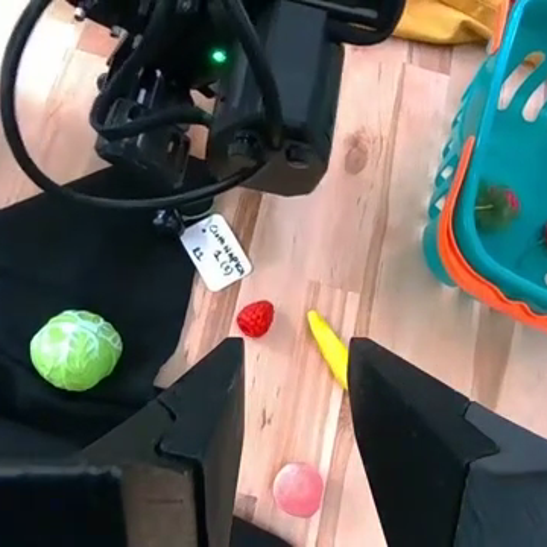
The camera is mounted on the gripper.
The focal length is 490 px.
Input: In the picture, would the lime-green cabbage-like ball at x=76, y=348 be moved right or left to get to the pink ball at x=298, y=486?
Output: right
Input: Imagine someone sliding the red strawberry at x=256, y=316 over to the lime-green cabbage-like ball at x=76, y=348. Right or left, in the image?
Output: left
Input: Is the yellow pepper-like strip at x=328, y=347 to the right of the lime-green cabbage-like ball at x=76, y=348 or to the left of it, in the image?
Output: right
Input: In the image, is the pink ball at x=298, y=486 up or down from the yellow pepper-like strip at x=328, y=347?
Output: down
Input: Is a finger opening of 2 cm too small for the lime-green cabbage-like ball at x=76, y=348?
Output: Yes.
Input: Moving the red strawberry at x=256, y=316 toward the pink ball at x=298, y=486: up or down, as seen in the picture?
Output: down
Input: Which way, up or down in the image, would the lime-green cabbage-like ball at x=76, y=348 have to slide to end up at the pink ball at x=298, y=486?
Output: down
